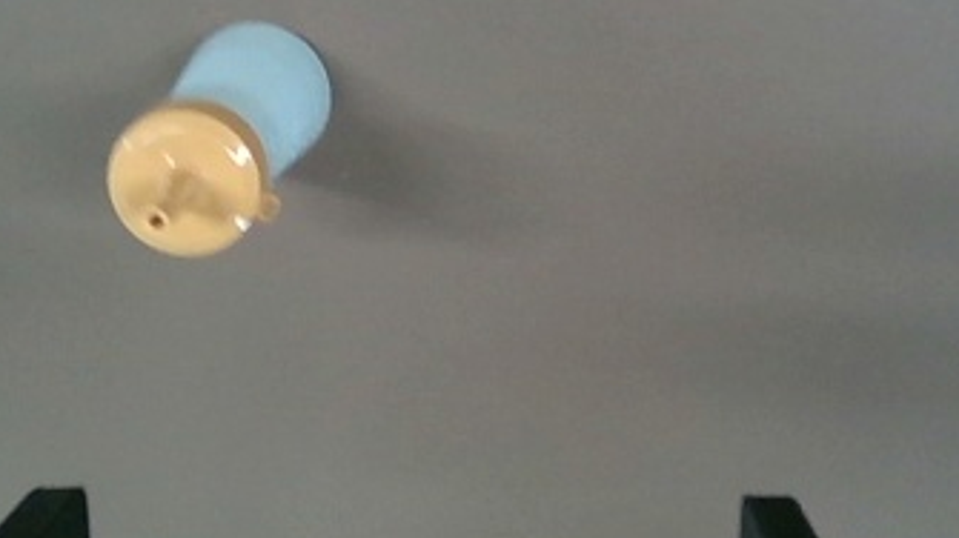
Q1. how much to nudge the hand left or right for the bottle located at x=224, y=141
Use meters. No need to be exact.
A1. Looks like 0.08m to the left.

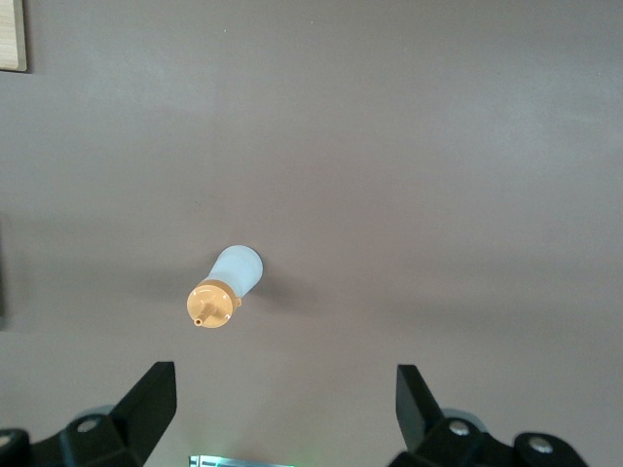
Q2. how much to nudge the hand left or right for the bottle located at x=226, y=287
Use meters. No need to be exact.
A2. Looks like 0.09m to the left.

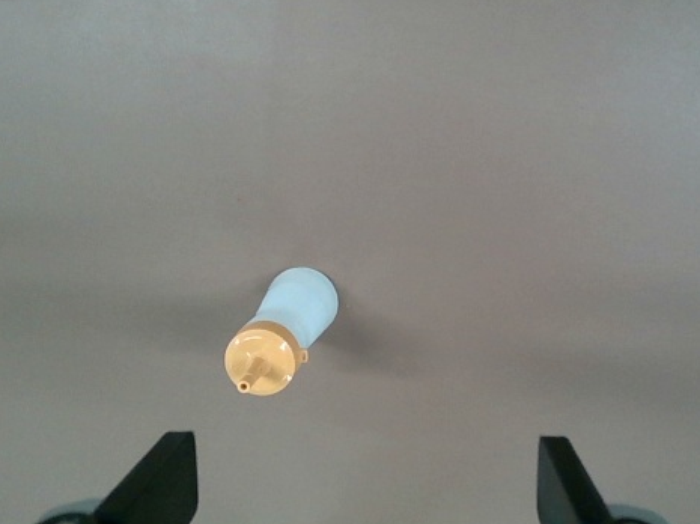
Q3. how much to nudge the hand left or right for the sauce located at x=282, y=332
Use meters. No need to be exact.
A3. Looks like 0.08m to the left.

